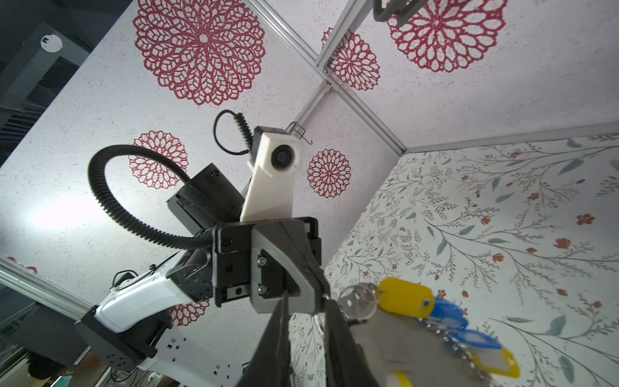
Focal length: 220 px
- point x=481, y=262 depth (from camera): 361 mm
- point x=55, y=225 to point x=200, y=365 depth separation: 217 mm
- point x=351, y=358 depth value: 63 mm
